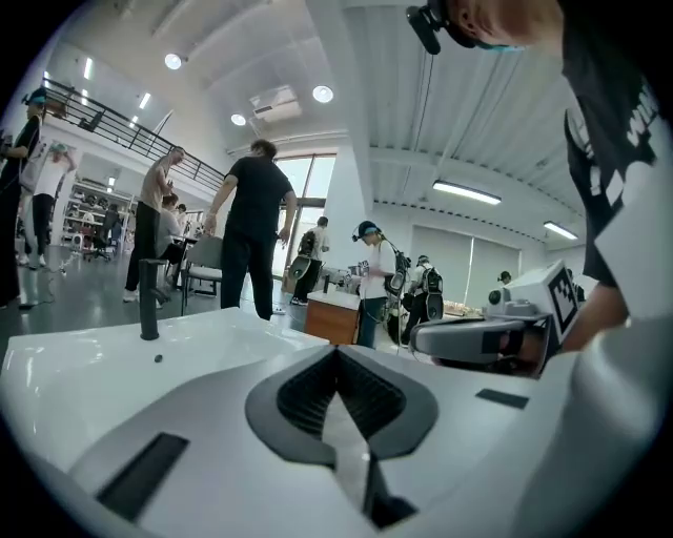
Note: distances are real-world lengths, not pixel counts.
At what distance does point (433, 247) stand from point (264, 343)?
427.9cm

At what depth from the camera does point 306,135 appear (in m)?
3.82

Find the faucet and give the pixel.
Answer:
[150, 299]

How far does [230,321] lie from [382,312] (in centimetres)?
121.0

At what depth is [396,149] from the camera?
1.93 m

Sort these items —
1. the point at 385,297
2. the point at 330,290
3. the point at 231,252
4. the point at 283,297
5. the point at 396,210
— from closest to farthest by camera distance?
the point at 231,252 < the point at 385,297 < the point at 330,290 < the point at 283,297 < the point at 396,210

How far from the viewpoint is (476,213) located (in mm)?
2959

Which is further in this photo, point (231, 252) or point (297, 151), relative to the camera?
point (297, 151)

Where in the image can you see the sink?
[96, 363]

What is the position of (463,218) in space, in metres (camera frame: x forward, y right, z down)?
(3.355, 3.263, -1.278)

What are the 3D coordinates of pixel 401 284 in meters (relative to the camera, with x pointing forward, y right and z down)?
(1.328, 0.567, 0.147)

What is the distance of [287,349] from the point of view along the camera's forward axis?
388mm

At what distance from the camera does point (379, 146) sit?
1.98m

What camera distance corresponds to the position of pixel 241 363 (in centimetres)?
28.1

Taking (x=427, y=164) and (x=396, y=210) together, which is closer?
(x=427, y=164)

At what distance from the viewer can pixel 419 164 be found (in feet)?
6.18

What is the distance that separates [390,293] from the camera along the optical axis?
4.455ft

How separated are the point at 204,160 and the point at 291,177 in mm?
3021

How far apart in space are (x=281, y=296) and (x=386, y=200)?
3.26 m
